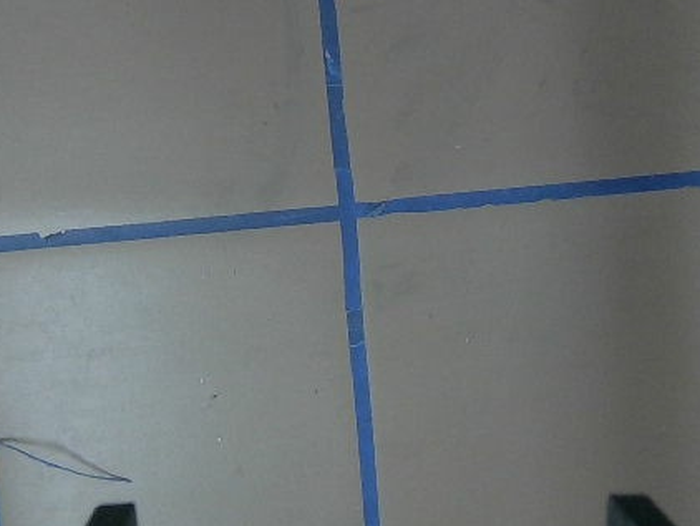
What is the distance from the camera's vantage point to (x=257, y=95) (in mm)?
462

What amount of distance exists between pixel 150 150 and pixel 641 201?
30.4cm

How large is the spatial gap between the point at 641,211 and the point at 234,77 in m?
0.26

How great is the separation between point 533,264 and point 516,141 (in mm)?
77

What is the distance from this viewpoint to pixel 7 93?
0.45m

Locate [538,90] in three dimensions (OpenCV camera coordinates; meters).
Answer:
(0.114, -0.105, 0.471)

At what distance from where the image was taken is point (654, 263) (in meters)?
0.49

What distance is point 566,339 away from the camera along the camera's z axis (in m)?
0.50

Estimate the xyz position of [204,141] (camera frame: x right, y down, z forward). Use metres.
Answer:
(-0.088, -0.074, 0.465)

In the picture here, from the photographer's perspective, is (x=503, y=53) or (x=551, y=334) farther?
(x=551, y=334)

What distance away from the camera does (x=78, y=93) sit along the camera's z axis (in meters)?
0.46

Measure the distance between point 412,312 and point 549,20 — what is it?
0.20 m

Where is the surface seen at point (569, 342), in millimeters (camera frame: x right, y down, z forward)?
(139, 50, 499)

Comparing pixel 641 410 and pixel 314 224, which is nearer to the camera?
pixel 314 224

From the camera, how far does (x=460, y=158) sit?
475 mm

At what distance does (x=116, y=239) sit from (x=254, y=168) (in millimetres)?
97

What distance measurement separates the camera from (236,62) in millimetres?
458

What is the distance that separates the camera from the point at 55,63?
1.483 feet

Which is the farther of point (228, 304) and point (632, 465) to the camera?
point (632, 465)

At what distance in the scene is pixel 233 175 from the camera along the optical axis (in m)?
0.47

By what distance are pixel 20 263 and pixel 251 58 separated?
19.1cm
